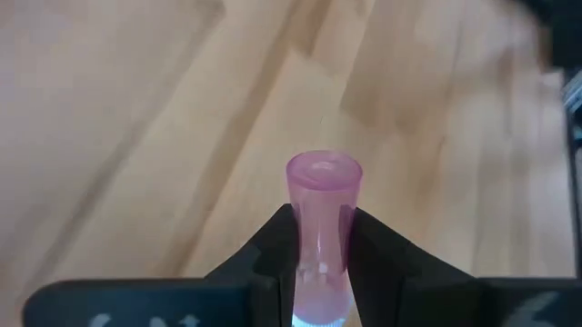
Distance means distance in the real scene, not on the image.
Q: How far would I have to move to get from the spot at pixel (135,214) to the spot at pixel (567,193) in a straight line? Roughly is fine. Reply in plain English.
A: Around 386 millimeters.
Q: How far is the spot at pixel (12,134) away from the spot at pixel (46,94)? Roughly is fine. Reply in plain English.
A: Estimated: 20 millimeters.
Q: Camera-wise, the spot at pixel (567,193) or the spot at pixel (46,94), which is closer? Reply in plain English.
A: The spot at pixel (46,94) is nearer.
